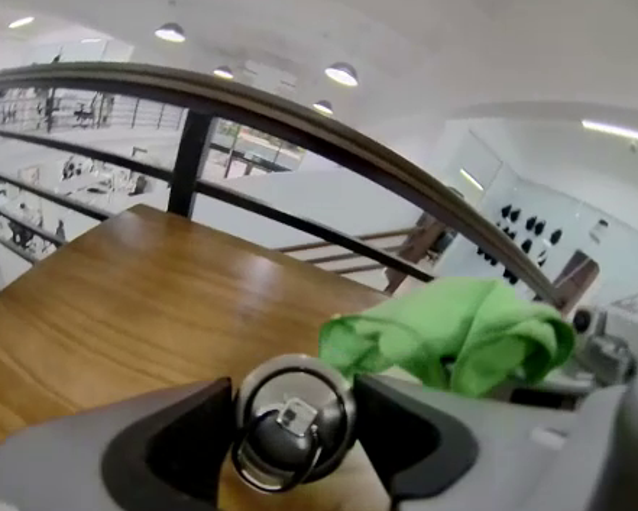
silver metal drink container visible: Yes
